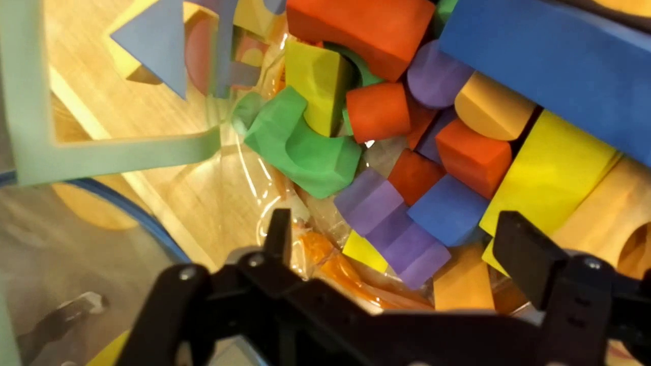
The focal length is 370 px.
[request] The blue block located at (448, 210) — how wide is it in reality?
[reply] 4 centimeters
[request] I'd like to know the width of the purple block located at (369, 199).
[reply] 4 centimeters
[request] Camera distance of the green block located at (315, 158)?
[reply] 27 centimeters
